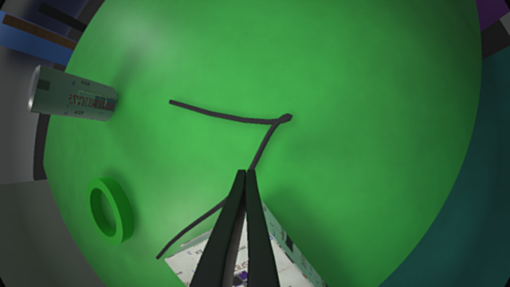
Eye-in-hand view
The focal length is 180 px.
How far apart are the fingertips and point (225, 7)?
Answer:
Approx. 0.20 m.
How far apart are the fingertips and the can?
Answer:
Approx. 0.22 m.
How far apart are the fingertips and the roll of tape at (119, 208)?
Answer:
Approx. 0.18 m.
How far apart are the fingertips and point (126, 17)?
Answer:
Approx. 0.36 m.
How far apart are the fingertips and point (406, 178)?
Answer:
Approx. 0.16 m.
